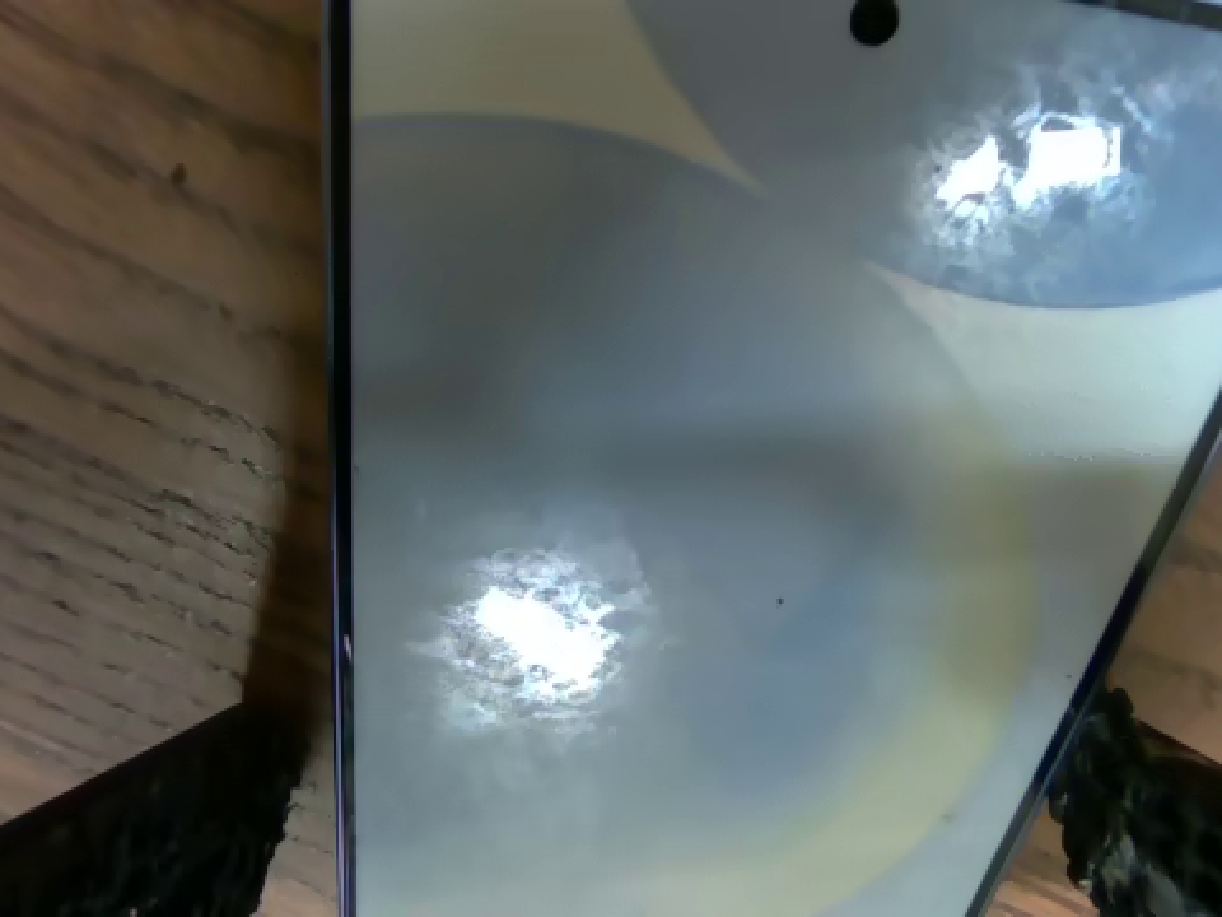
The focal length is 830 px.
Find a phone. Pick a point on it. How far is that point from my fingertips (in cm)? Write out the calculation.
Where the fingertips would meet: at (681, 753), depth ≈ 9.5 cm
Phone: at (821, 271), depth ≈ 7.1 cm
Ahead = object depth − fingertip depth = 7.1 − 9.5 = -2.4 cm
Right of the fingertips ≈ 1.2 cm
Down from the fingertips ≈ -5.0 cm
Straight-line distance = √(ahead² + right² + down²) = √((-2.4)² + 1.2² + (-5.0)²) = 5.7 cm
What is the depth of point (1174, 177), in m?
0.07
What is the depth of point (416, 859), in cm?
10.3
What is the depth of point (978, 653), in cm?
9.0
